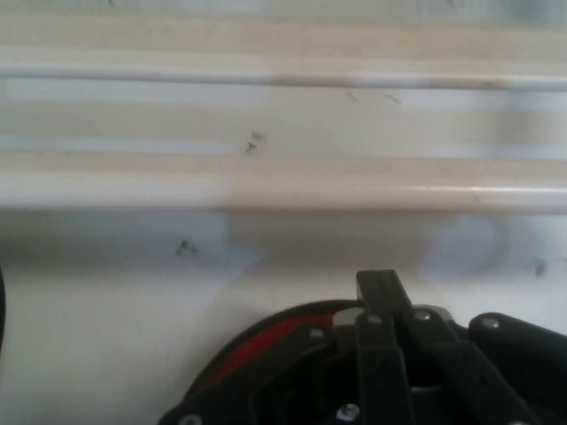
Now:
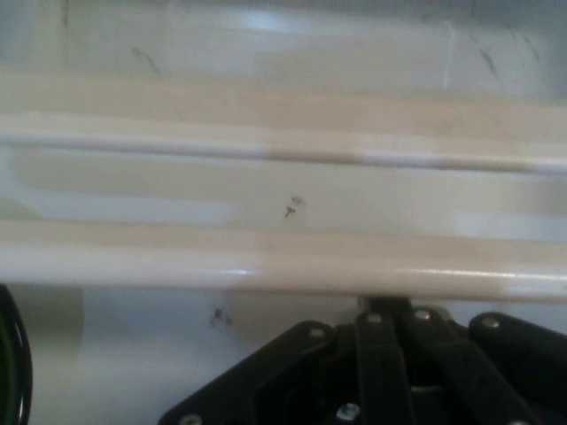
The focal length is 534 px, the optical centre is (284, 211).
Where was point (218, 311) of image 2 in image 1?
[184, 242]
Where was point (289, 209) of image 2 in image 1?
[250, 145]
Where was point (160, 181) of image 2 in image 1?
[126, 121]
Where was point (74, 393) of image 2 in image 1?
[52, 319]
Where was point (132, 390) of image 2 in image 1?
[106, 315]
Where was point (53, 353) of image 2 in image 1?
[31, 284]
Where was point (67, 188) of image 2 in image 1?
[37, 130]
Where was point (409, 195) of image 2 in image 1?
[368, 129]
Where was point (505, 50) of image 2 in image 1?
out of view
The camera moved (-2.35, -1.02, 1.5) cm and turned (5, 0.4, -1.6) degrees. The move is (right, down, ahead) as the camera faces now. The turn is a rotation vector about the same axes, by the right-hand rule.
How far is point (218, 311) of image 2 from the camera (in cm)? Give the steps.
Same point in image 1: (184, 242)
Lens distortion: small
Corrected for the turn = (184, 242) rotated by (-5, -0.4, 1.6) degrees = (178, 286)
Parallax in x = 178 - 218 = -40 px
Pixels from centre = 178 - 284 = -106 px
Depth = (focal length * move right - pixels from centre * move ahead) / parallax = (534 * (-2.35) - (-106) * 1.5) / (-40) = (-1254.9 - (-159)) / (-40) = -1095.9 / (-40) = 27.4 cm
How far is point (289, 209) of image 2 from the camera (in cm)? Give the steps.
Same point in image 1: (250, 145)
Lens distortion: small
Corrected for the turn = (250, 145) rotated by (-5, -0.4, 1.6) degrees = (248, 191)
Parallax in x = 248 - 289 = -41 px
Pixels from centre = 248 - 284 = -36 px
Depth = (focal length * move right - pixels from centre * move ahead) / parallax = (534 * (-2.35) - (-36) * 1.5) / (-41) = (-1254.9 - (-54)) / (-41) = -1200.9 / (-41) = 29.3 cm
